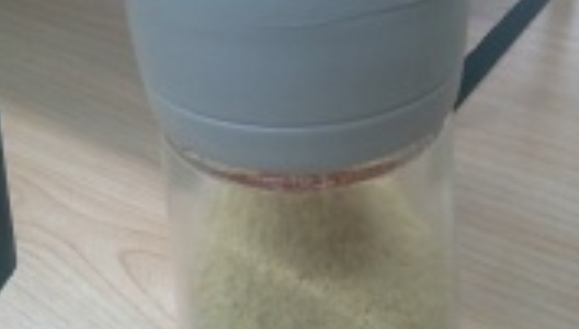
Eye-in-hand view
1. For this image, determine the depth of the spot at x=297, y=60. [millimetres] Answer in JSON.
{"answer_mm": 100}
2. Compared with the spot at x=363, y=149, is the spot at x=77, y=1 farther from the camera? Answer in JSON.
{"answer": true}
3. What is the distance between the camera and the jar at x=307, y=166, in millimetres? Answer in JSON.
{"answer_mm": 113}
4. How far into the scene is the spot at x=416, y=176, counting from the camera, in millimetres? Answer in JSON.
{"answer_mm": 126}
5. How far does the camera sit from the spot at x=297, y=231, in millimetres? Answer in JSON.
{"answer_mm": 124}
